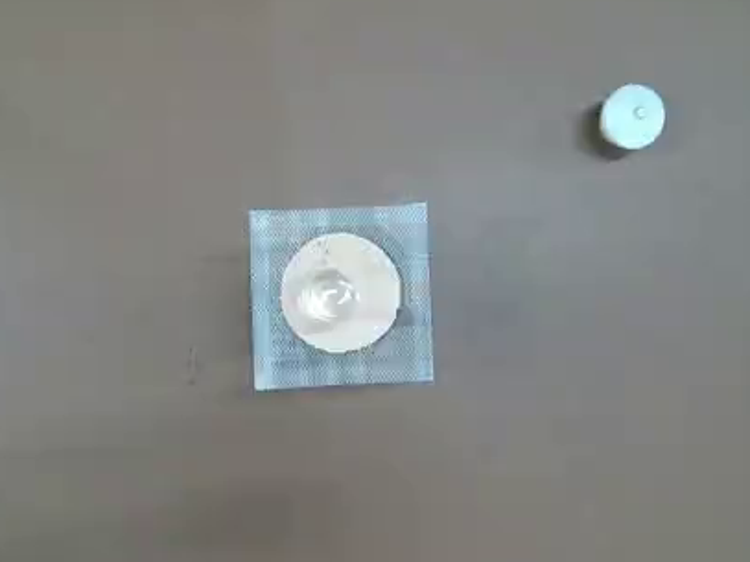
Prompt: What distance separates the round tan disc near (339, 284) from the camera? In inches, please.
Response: Approx. 19.5 inches.

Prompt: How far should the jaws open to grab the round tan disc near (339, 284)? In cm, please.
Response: Approx. 8.2 centimetres.

